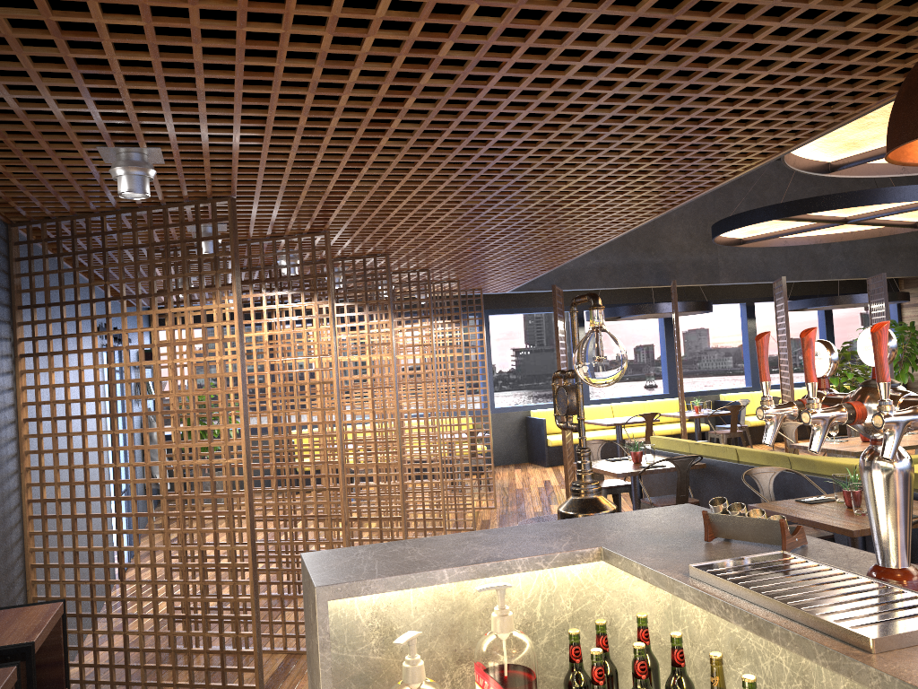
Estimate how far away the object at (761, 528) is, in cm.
160.5
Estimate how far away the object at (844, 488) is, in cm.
503.4
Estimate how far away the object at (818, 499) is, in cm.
516.9
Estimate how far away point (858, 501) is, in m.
4.613
